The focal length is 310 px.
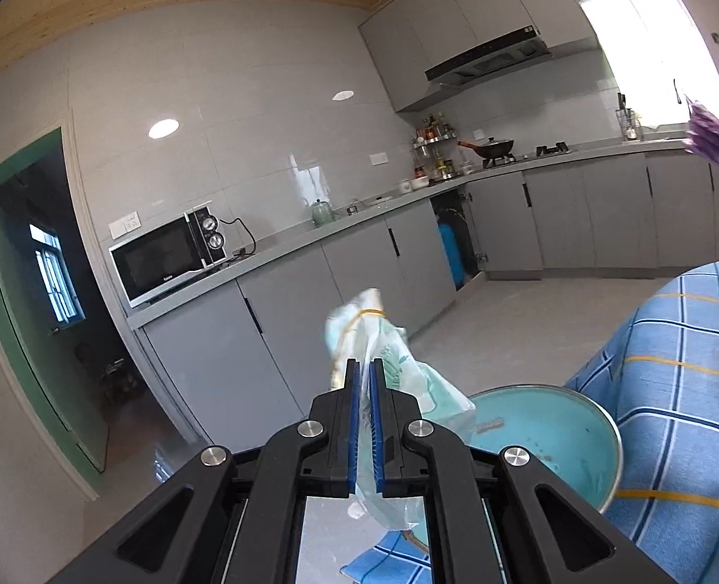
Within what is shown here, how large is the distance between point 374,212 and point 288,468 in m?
1.432

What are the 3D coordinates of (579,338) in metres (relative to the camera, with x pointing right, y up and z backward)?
(1.010, -0.215, -1.156)

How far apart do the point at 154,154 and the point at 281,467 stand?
5.894 feet

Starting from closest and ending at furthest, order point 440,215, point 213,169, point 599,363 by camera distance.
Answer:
point 599,363, point 213,169, point 440,215

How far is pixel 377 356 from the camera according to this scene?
0.134 metres

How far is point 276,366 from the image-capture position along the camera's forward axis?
46.16 inches

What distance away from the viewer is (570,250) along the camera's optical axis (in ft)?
5.195

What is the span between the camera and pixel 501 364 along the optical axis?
1.256 metres

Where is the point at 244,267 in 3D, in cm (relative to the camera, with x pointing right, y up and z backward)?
(-41.6, 8.8, -106.8)

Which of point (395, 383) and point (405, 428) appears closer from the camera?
point (405, 428)

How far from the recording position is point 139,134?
47.37 inches

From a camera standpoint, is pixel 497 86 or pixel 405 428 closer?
pixel 405 428

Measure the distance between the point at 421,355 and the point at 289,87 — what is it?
1903mm

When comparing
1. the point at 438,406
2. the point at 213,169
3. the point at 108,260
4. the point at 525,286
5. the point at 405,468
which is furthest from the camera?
the point at 525,286

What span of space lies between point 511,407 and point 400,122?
101.77 inches

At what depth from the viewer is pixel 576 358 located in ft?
3.460

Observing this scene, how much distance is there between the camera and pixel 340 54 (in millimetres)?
1964

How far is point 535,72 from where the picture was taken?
157.6 centimetres

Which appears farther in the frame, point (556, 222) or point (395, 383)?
point (556, 222)

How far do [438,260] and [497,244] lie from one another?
54.9 centimetres

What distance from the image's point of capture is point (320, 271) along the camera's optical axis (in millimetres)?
1283

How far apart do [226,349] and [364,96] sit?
212.8 cm

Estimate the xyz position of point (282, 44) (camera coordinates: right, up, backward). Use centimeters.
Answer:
(-56.6, 178.4, -166.3)
